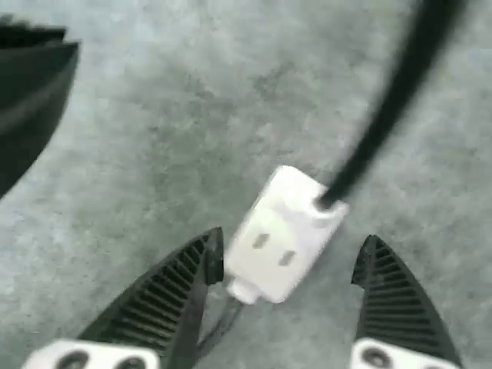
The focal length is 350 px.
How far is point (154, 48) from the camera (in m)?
0.161
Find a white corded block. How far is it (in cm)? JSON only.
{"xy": [284, 232], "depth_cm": 13.4}
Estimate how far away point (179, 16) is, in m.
0.161
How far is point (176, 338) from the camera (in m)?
0.080
